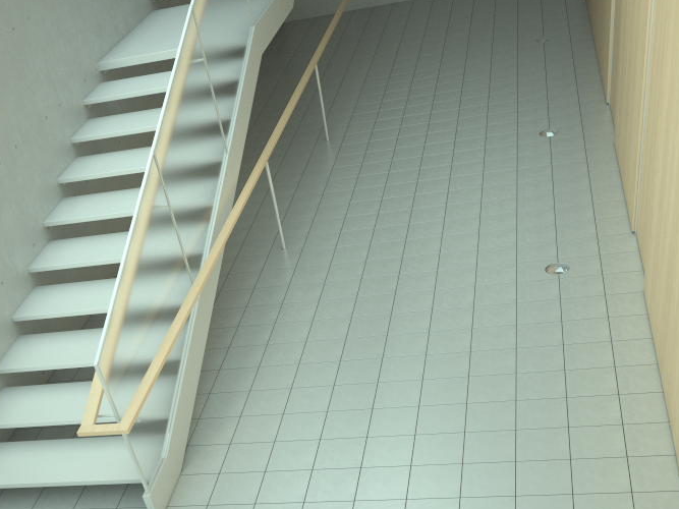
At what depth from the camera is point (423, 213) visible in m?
8.77

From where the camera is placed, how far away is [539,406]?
5747mm

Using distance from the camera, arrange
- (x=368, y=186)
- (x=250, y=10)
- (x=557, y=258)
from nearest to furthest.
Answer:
(x=557, y=258) → (x=250, y=10) → (x=368, y=186)

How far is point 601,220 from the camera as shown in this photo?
7.98m

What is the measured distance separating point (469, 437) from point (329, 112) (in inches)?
276

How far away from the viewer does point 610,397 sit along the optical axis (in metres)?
5.71

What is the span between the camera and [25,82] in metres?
7.72

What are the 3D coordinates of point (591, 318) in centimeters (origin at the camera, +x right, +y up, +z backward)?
(184, -46, -661)

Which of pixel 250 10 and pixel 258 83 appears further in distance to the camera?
pixel 258 83

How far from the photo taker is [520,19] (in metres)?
13.8

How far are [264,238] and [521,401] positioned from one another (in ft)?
12.5

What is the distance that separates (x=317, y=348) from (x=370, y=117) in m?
5.10

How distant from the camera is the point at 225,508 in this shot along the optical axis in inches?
209

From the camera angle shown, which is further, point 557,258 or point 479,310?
point 557,258

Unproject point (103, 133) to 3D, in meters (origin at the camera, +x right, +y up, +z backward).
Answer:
(-2.06, 0.99, -8.24)

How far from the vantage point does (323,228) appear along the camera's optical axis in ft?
29.2

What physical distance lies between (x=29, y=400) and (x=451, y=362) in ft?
10.2

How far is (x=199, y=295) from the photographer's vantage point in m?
6.54

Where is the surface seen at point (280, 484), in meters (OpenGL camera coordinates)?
(-0.37, -1.41, -5.45)

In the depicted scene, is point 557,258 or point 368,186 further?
point 368,186

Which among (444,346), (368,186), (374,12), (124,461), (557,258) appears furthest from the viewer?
(374,12)

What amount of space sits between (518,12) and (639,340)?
346 inches

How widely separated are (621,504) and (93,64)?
6.49 m
